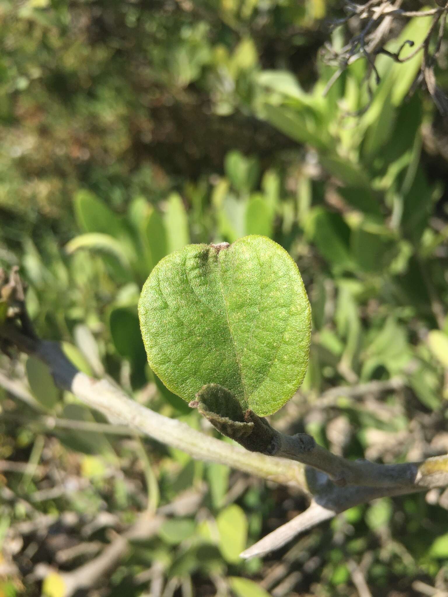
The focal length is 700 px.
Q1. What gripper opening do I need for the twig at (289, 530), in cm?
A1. 0.3 centimetres

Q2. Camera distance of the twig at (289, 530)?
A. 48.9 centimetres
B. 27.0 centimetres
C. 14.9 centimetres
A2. C

